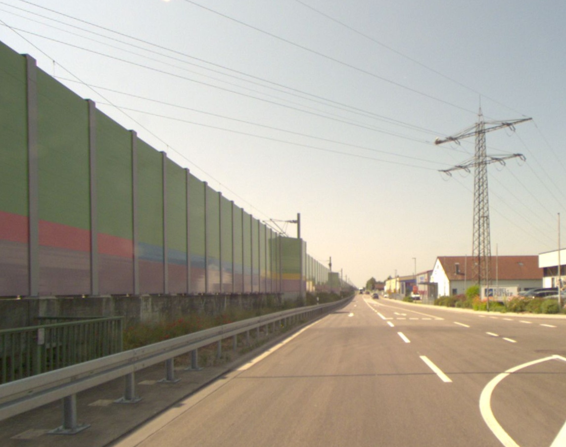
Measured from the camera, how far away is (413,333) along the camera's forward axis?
574 inches

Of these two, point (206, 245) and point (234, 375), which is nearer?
point (234, 375)

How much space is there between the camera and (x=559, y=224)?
2674cm

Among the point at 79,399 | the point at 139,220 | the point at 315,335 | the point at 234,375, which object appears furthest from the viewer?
the point at 315,335

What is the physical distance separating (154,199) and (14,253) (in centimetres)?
599

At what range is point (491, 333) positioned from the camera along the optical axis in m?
14.0

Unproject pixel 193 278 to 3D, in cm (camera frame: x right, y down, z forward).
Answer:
(-325, 218, 1781)

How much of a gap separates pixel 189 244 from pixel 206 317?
116 inches

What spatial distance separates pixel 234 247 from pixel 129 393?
17.0 m

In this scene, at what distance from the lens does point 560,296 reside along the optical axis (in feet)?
85.4

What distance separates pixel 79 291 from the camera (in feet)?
36.0

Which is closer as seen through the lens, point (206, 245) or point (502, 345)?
point (502, 345)

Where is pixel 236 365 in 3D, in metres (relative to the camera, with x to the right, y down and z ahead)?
(-1.00, 3.17, 10.00)

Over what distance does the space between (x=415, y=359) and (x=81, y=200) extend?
8.40 m

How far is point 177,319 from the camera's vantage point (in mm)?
14126

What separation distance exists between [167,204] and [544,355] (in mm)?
12351

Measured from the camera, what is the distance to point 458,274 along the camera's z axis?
7339 centimetres

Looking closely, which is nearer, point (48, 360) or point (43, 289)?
point (48, 360)

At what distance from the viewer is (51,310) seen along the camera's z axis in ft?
31.1

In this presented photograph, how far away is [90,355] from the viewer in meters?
7.80

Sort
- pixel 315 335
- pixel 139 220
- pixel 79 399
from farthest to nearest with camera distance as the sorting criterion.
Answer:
pixel 315 335, pixel 139 220, pixel 79 399

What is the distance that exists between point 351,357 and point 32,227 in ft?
23.8

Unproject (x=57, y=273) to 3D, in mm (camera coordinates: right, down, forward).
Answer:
(-4614, 1122, 10327)
